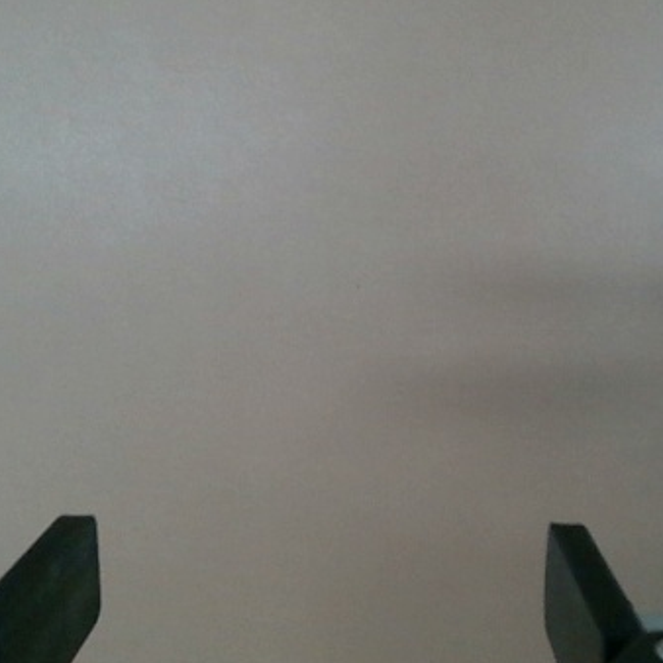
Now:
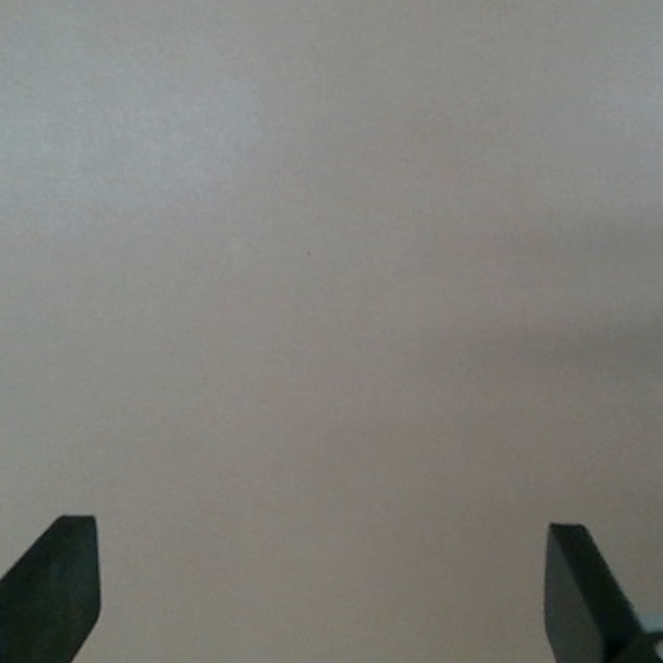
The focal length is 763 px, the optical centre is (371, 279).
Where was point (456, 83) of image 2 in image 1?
[514, 134]
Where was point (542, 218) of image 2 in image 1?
[586, 270]
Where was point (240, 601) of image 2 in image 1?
[259, 626]
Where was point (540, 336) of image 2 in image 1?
[575, 383]
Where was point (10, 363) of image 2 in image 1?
[53, 372]
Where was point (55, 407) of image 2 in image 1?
[94, 418]
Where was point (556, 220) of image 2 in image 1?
[599, 273]
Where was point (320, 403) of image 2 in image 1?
[357, 433]
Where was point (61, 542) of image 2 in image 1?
on the gripper
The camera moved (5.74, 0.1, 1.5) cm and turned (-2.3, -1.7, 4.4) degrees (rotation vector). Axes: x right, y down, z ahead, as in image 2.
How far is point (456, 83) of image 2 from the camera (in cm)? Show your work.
Same point in image 1: (514, 134)
Lens distortion: small
Without the rotation = (514, 134) rotated by (2.3, 1.7, -4.4) degrees = (526, 89)
Parallax in x = 526 - 456 = 70 px
Pixels from centre = 526 - 371 = 155 px
Depth = (focal length * move right - pixels from centre * move ahead) / parallax = (763 * 5.74 - 155 * 1.5) / 70 = (4379.62 - 232.5) / 70 = 4147.12 / 70 = 59.2 cm
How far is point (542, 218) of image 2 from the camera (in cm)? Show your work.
Same point in image 1: (586, 270)
Lens distortion: small
Without the rotation = (586, 270) rotated by (2.3, 1.7, -4.4) degrees = (608, 222)
Parallax in x = 608 - 542 = 66 px
Pixels from centre = 608 - 371 = 237 px
Depth = (focal length * move right - pixels from centre * move ahead) / parallax = (763 * 5.74 - 237 * 1.5) / 66 = (4379.62 - 355.5) / 66 = 4024.12 / 66 = 61.0 cm
